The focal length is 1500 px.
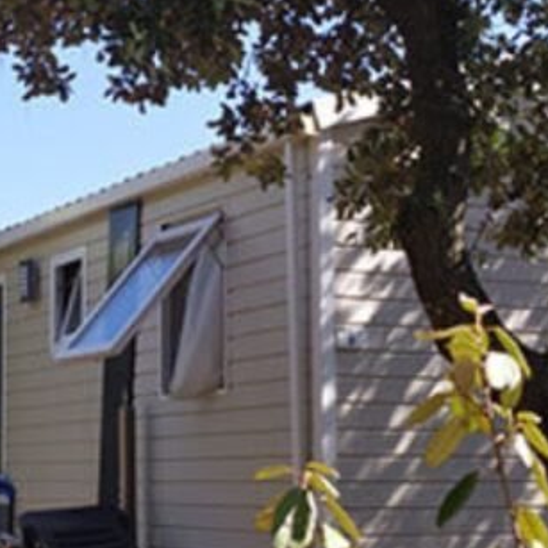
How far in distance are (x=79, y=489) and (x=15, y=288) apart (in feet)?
7.42

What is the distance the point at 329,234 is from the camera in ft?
26.8

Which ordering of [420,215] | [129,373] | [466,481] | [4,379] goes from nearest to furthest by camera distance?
[466,481] < [420,215] < [129,373] < [4,379]

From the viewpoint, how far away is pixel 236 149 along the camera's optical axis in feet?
26.4

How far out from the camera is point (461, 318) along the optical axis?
5.82m

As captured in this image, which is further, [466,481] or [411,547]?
[411,547]

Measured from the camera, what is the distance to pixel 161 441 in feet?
31.5

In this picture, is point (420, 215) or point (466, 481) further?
point (420, 215)

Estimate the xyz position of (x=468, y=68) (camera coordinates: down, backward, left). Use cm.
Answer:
(-87, -641, -82)

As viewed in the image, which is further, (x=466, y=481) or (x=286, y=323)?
(x=286, y=323)

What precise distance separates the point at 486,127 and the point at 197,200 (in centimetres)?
328

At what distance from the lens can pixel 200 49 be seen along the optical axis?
6214 mm

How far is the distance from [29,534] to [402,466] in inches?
92.8

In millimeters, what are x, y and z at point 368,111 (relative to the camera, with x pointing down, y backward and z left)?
(-875, -8145, -508)

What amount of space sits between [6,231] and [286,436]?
4728 mm

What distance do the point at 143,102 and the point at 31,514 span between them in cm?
351

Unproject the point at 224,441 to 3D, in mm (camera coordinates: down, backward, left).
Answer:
(994, -8873, 296)

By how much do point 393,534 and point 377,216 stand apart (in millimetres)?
2003

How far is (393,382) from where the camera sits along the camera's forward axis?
325 inches

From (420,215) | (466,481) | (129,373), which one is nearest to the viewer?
(466,481)

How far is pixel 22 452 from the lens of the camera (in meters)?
11.9

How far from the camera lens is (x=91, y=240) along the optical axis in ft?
36.2

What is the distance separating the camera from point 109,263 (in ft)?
34.6
